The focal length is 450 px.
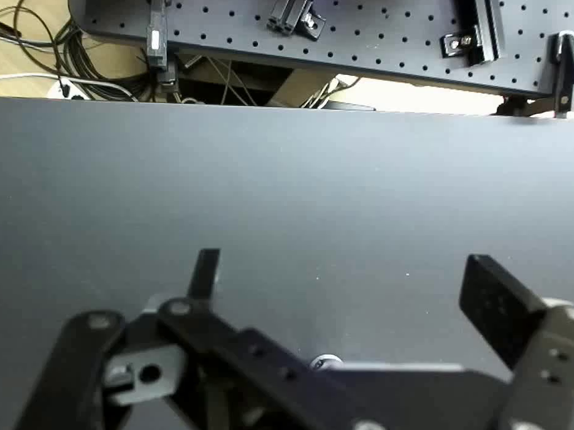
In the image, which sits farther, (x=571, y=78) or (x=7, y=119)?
(x=571, y=78)

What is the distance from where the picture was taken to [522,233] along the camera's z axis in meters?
0.629

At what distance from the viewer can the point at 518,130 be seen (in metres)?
0.618

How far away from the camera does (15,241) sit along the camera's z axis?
509mm

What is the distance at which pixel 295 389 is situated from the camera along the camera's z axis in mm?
81

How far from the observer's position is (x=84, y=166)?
1.698ft

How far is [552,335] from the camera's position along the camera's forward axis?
10.4cm

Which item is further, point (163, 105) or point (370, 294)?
point (370, 294)

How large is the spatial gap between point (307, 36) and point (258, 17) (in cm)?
6.8

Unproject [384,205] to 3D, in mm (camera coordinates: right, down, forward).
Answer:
(124, -12, 589)

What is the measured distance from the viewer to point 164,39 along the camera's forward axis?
55.8 cm

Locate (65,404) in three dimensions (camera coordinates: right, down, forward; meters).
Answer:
(-0.041, 0.035, 0.080)

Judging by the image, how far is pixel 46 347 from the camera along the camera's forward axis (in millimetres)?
524

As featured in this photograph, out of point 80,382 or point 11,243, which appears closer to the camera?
point 80,382

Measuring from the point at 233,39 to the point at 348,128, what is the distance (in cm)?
18.6

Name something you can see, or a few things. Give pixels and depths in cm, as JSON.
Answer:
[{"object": "perforated black mounting board", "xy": [355, 38], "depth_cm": 60.2}]

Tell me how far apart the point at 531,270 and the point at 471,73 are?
0.282m
